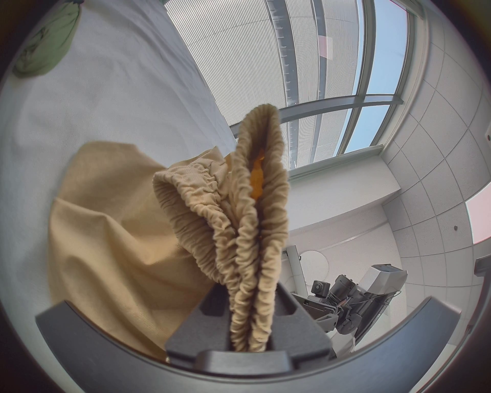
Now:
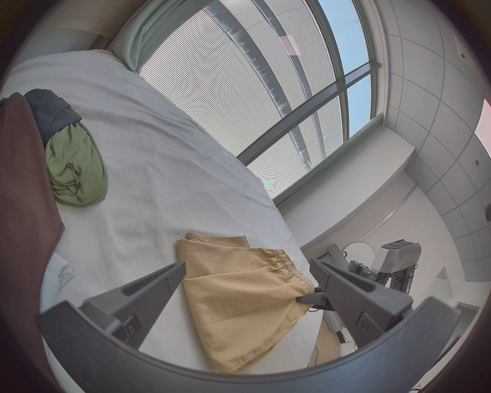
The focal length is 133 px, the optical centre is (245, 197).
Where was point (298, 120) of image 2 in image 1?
[301, 114]
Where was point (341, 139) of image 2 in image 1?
[335, 152]
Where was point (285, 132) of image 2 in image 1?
[283, 120]
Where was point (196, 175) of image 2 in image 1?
[172, 107]
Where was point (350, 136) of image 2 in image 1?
[345, 152]
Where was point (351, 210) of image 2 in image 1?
[320, 220]
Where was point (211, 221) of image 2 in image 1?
[167, 162]
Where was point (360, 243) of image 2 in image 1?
[317, 253]
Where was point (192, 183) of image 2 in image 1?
[163, 110]
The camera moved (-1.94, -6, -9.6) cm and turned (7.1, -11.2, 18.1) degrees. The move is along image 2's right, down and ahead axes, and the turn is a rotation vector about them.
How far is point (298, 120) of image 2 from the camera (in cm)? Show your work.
In image 1: (301, 114)
Lens distortion: too large to triangulate
Depth ≈ 127.1 cm
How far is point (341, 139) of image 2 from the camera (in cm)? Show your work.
In image 1: (335, 152)
Lens distortion: too large to triangulate
Depth ≈ 181.9 cm
